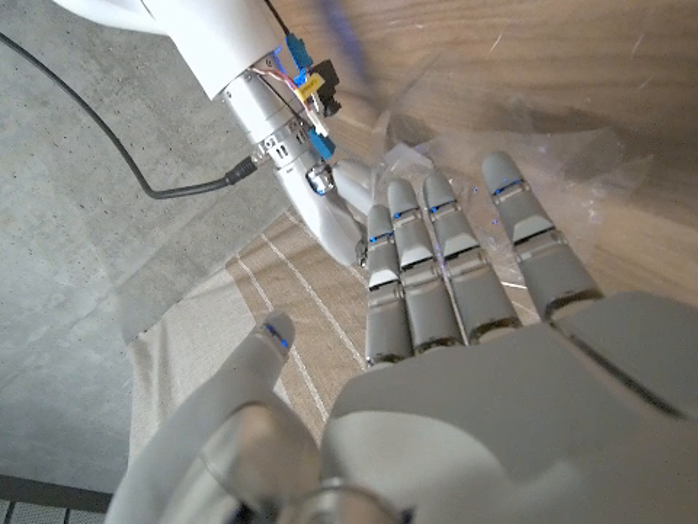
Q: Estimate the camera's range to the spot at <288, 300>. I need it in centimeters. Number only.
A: 81.9
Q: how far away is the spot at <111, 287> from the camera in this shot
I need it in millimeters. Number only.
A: 1000
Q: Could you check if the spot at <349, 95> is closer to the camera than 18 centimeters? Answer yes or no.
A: No
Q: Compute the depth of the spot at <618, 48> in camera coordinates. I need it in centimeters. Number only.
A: 13.6
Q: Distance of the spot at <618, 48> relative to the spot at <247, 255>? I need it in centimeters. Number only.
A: 102.0
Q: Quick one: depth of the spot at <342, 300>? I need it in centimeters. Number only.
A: 72.9
